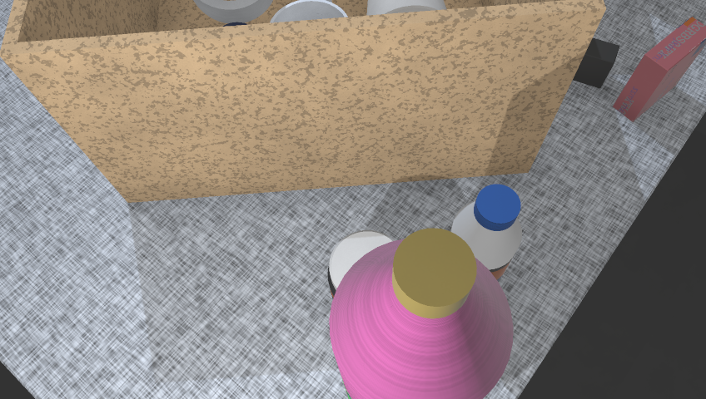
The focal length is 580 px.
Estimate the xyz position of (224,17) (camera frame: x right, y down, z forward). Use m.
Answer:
(-0.130, -0.184, 0.584)

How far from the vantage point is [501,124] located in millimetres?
494

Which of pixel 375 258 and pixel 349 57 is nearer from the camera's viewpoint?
pixel 375 258

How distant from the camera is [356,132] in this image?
1.611ft

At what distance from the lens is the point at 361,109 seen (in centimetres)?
46.1

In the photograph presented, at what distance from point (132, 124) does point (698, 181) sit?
54.48 inches

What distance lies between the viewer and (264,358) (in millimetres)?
504

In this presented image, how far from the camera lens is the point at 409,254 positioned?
0.211m

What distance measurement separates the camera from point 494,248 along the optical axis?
41.4 cm

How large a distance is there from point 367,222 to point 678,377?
3.237 ft

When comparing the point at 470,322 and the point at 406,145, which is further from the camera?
the point at 406,145

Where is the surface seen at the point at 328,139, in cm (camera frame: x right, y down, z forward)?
(-2.1, -5.2, 49.7)

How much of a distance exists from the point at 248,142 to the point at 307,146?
0.167 ft

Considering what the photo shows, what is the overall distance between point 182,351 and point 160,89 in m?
0.231

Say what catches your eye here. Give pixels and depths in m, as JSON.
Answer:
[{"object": "box", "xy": [661, 69], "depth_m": 0.528}, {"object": "bottle", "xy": [420, 322], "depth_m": 0.221}]

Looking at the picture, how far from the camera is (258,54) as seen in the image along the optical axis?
1.301 ft

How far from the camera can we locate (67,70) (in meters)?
0.398

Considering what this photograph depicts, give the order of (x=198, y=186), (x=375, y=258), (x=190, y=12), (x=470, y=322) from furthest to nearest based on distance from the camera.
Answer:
(x=190, y=12), (x=198, y=186), (x=375, y=258), (x=470, y=322)
